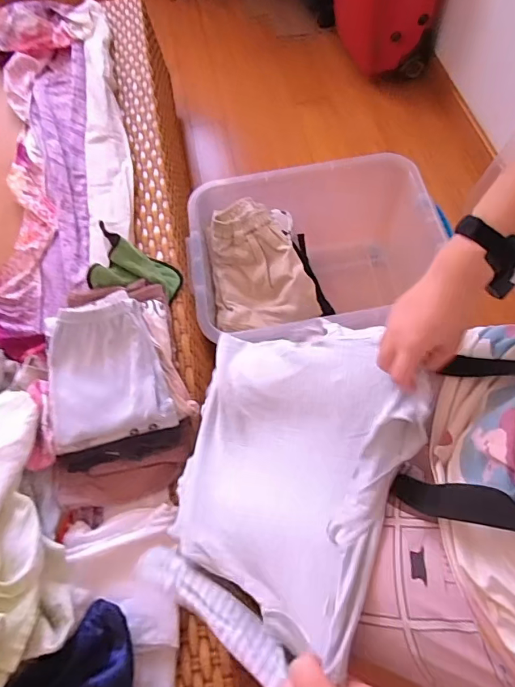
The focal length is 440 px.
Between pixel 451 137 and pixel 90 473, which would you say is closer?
pixel 90 473

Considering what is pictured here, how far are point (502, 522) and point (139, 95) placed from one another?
115.1 centimetres

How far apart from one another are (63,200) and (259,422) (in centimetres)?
65.0

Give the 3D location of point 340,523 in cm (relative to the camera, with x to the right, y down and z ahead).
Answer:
(8.6, 17.6, 47.2)

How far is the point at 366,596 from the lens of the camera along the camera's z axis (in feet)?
1.476

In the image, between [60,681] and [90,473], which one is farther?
[90,473]

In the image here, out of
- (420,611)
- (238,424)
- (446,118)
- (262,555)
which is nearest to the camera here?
(420,611)

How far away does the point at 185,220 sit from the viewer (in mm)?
994

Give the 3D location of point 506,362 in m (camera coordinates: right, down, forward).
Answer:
(0.263, 0.017, 0.455)

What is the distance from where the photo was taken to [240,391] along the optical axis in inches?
24.23

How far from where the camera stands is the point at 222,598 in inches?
21.27

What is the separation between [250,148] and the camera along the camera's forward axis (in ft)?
5.436

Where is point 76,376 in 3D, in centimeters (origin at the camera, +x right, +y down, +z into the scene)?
(-26.2, 4.1, 67.6)

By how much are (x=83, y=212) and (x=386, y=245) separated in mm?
770

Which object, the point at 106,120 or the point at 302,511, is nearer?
the point at 302,511

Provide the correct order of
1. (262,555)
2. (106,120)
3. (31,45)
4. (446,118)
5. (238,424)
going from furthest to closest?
(446,118)
(31,45)
(106,120)
(238,424)
(262,555)

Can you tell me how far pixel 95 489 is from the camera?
69.5 cm

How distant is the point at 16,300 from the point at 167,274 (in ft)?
0.924

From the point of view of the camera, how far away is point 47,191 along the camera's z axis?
0.918m

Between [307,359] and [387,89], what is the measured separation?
140.3 cm

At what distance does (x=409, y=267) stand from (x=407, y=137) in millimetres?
631

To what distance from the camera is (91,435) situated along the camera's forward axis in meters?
0.662

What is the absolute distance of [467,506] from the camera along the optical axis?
1.311 ft
